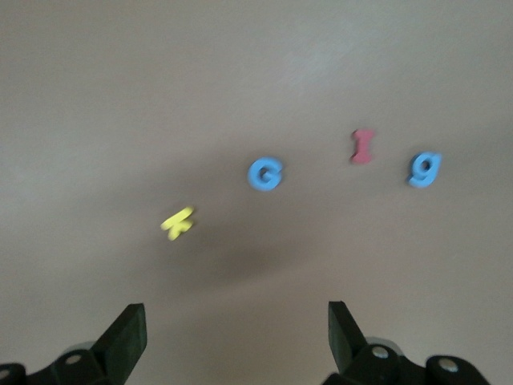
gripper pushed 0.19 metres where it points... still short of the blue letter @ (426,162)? No.
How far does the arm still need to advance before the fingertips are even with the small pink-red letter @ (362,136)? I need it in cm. Still 13.8 centimetres.
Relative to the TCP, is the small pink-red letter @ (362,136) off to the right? Yes.
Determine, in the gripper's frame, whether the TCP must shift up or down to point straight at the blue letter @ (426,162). Move up.
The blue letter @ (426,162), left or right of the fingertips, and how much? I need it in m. About 0.175 metres right, I think.
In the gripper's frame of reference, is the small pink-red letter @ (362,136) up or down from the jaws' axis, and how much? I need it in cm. It's 9.8 centimetres up in the gripper's frame.
